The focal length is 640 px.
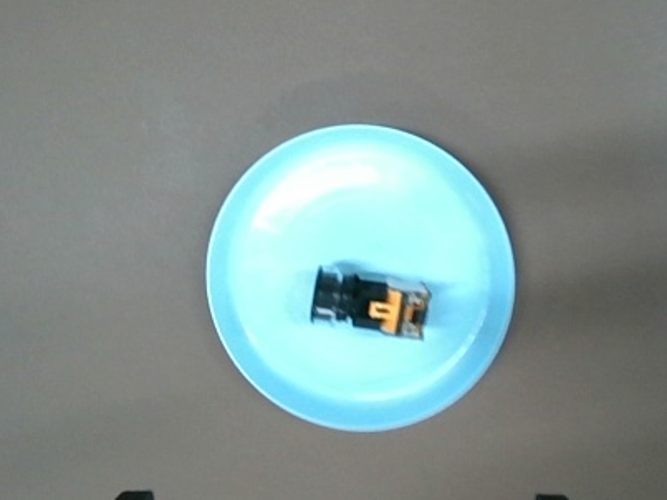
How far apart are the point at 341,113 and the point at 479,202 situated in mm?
99

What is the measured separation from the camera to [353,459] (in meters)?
0.417

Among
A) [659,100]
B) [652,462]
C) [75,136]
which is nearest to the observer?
[659,100]

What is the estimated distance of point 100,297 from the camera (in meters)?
0.432

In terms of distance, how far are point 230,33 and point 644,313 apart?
30.2 centimetres

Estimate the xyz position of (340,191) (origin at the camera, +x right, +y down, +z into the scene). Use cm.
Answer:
(0.5, -3.5, 39.0)

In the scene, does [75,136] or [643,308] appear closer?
[643,308]

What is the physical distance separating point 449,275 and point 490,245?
0.031m

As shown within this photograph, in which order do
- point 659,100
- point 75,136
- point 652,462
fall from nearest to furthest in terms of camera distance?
1. point 659,100
2. point 652,462
3. point 75,136

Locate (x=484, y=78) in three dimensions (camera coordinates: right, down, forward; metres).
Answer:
(0.089, -0.100, 0.376)

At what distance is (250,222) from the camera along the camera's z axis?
1.307 feet

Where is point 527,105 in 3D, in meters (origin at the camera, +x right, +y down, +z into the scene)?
(0.114, -0.085, 0.374)

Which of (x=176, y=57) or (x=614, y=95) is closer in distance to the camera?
(x=614, y=95)

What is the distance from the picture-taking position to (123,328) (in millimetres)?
432

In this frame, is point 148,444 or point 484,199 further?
point 148,444

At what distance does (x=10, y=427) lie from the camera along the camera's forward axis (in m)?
0.454

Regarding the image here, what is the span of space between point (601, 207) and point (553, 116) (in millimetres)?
61

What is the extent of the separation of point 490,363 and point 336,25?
22.5 cm

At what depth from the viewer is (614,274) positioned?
1.234ft

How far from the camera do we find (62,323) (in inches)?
17.26

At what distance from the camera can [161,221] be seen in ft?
1.373

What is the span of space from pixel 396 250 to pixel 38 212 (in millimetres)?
233

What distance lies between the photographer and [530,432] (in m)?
0.396
